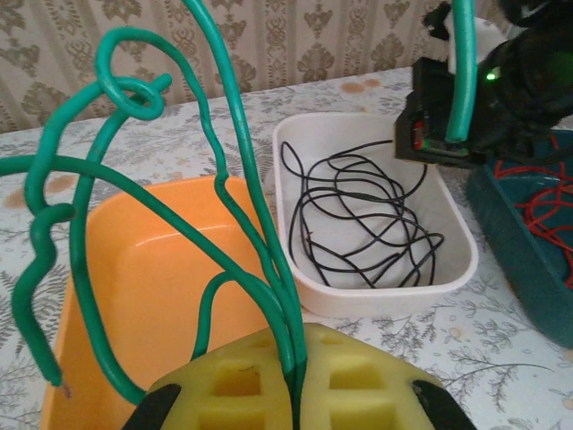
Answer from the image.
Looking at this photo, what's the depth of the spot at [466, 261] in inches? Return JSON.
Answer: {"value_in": 11.3}
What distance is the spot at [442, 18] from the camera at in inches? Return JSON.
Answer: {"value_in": 10.6}
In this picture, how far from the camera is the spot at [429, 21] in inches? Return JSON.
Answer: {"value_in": 11.1}
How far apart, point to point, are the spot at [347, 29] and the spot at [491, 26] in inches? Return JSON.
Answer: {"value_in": 14.0}
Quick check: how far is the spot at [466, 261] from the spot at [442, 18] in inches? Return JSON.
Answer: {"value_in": 7.6}
